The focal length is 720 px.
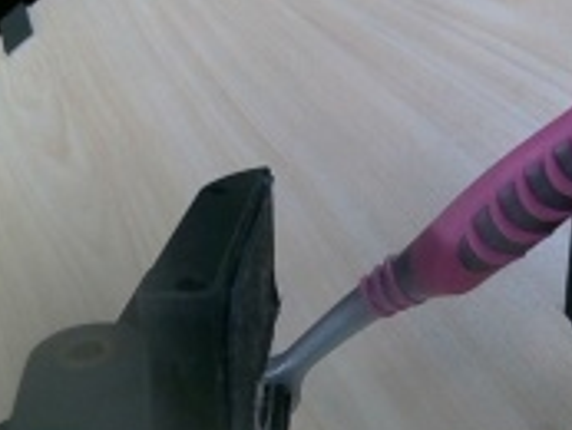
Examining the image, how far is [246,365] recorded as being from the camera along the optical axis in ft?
0.271

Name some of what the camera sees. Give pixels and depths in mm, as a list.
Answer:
- toothbrush [537,190]: 89 mm

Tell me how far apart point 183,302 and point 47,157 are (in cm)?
29.2

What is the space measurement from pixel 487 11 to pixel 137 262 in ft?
0.500

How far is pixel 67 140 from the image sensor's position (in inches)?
13.49

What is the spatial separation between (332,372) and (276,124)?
0.340 ft

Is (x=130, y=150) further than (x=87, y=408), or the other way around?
(x=130, y=150)

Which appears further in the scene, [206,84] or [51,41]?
[51,41]

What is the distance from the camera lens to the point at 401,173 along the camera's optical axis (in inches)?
8.71

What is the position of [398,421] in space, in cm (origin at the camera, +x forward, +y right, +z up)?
(18.1, 2.8, -5.2)

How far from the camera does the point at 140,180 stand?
294mm

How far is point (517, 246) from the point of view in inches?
3.69

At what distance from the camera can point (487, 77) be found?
222 millimetres

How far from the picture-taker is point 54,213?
0.315m

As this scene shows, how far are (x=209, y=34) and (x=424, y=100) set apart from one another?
0.131 meters

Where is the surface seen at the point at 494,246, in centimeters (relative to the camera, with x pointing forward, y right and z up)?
(9.4, 2.8, -0.4)

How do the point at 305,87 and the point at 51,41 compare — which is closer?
the point at 305,87

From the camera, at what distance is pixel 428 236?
100 mm
